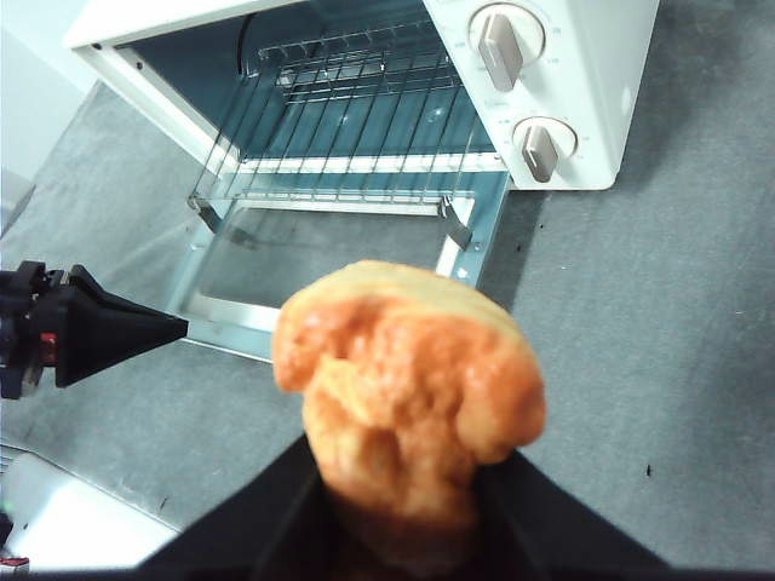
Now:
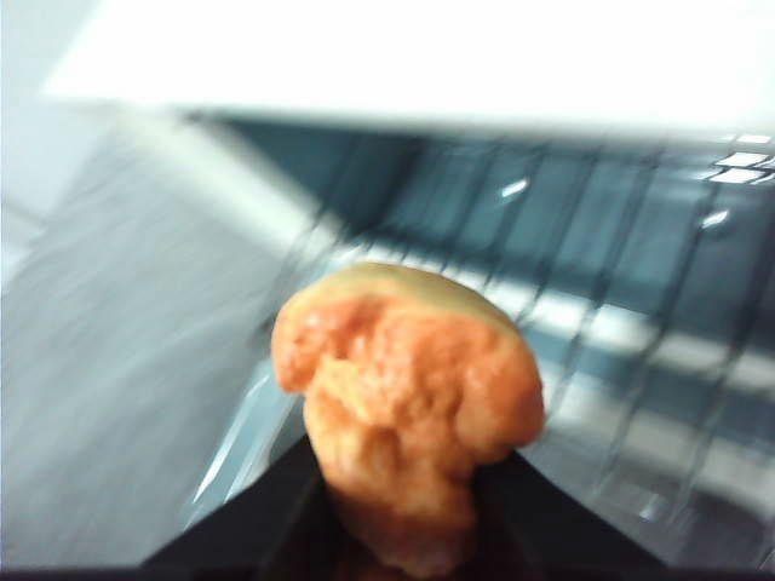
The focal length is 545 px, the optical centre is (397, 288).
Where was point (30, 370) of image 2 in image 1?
hidden
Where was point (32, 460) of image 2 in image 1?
hidden
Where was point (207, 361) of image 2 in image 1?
[153, 267]
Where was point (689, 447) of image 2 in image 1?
[435, 226]
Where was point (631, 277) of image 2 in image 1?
[404, 146]
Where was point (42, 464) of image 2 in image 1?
hidden
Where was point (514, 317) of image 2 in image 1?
[343, 174]
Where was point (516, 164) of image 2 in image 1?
[349, 103]
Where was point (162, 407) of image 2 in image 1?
hidden
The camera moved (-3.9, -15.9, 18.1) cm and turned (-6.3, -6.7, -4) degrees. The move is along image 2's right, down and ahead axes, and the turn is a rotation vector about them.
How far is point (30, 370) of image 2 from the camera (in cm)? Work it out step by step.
Match in image 1: hidden, so can't triangulate
Depth ≈ 55.5 cm
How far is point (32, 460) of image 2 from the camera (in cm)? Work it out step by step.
Match in image 1: hidden, so can't triangulate
Depth ≈ 49.0 cm
